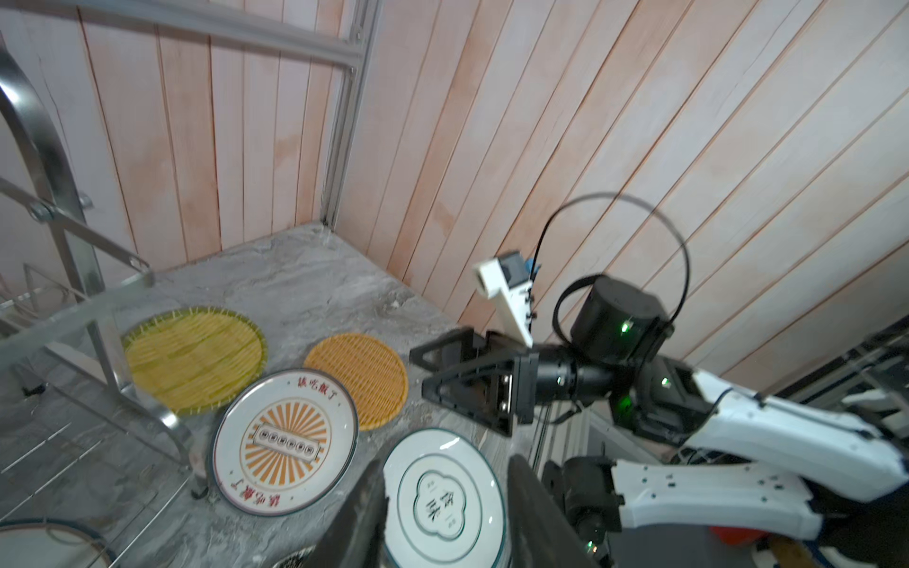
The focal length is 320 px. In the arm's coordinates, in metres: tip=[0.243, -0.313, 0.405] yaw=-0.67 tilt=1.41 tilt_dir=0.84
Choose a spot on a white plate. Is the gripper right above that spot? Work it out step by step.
White plate: at (285, 436)
Spot straight below the gripper: below the image
Offset right in the image ≈ -0.095 m
Offset up in the image ≈ 0.195 m
Image right, in the arm's axes = (cos(yaw), sin(yaw)) = (cos(-0.67), sin(-0.67)) = (0.784, -0.621)
Image up, in the arm's axes = (-sin(yaw), cos(yaw)) = (0.621, 0.784)
Move = offset right × image right + offset up × image up = -0.095 × (0.784, -0.621) + 0.195 × (0.621, 0.784) = (0.047, 0.212) m
Goal = tip + move = (0.243, -0.313) + (0.047, 0.212) = (0.290, -0.101) m
Distance to move = √(0.047² + 0.212²) = 0.217 m
Lined up (within 0.02 m)? 0.217 ≥ 0.02, so no
